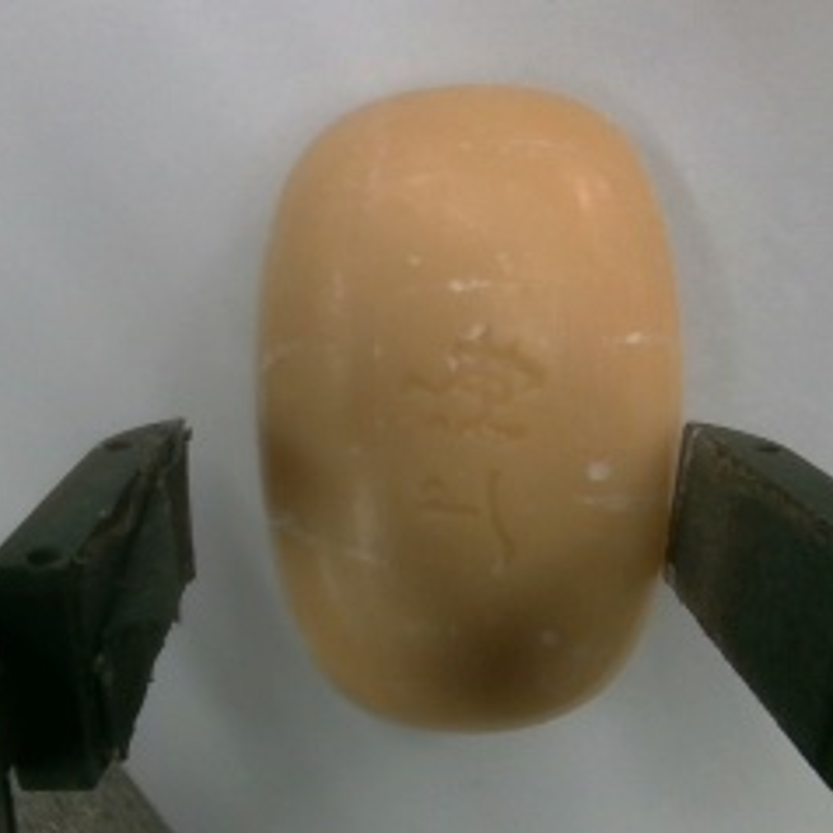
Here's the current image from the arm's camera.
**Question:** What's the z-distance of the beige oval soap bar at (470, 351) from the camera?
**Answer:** Roughly 3.7 inches

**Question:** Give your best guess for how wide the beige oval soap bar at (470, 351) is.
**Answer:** Roughly 2.1 inches

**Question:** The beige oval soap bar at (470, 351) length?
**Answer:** Roughly 3.5 inches

